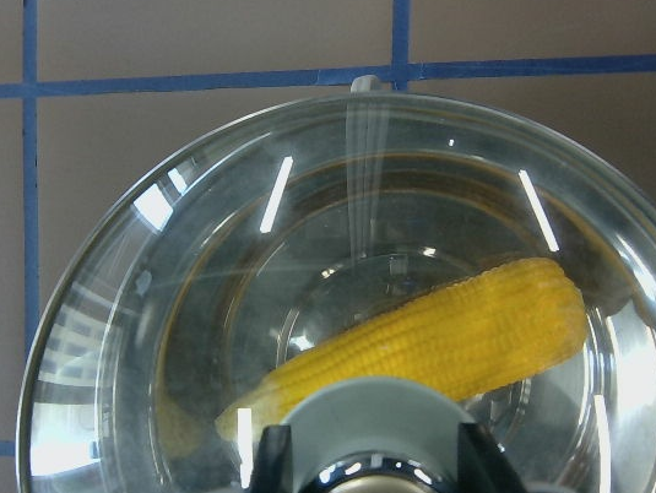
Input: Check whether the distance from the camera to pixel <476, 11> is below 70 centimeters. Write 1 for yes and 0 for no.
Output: 1
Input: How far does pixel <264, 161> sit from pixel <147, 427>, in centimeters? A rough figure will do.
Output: About 12 centimeters apart.
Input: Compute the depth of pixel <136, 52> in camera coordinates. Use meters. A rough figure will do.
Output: Somewhere near 0.36 meters.
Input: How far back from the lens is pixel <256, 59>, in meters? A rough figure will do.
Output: I'd estimate 0.35 meters.
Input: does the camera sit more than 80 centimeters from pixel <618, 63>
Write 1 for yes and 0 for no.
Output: 0
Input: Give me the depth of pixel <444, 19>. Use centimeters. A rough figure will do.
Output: 34 centimeters.
